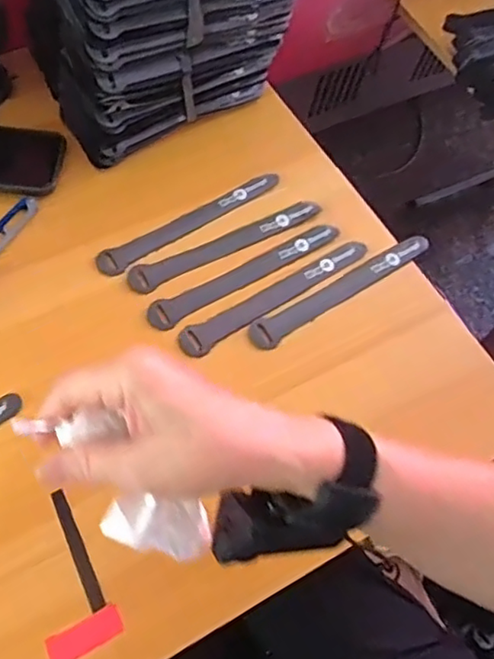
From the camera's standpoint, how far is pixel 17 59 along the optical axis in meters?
0.616

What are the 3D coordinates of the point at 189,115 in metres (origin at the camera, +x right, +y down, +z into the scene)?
(-0.057, -0.214, 0.591)

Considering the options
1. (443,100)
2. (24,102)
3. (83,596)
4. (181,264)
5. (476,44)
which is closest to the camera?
(83,596)

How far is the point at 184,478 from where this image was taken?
0.297 m

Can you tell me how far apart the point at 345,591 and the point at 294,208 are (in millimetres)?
330

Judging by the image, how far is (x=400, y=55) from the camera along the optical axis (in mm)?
1340

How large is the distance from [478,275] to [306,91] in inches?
19.80

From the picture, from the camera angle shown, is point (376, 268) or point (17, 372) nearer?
point (17, 372)

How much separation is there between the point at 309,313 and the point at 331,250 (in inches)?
2.75

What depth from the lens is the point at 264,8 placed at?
0.538 meters

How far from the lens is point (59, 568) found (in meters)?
0.431

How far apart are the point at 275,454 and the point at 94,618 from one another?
0.215m

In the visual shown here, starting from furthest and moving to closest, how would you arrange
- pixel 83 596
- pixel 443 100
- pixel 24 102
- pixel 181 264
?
pixel 443 100 > pixel 24 102 > pixel 181 264 > pixel 83 596

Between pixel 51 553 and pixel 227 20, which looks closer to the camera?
pixel 51 553

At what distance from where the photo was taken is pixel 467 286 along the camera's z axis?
1271 millimetres

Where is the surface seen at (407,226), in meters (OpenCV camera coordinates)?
(0.335, -0.221, 1.319)

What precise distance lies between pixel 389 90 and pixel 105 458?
131.2 centimetres

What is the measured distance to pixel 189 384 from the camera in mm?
308

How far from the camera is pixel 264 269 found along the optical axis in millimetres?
552

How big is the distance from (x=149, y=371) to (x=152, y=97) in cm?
34.8

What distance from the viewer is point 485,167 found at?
136.2 cm

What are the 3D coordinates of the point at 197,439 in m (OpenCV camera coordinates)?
(-0.024, 0.052, 0.296)

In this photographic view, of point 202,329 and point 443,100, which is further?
point 443,100
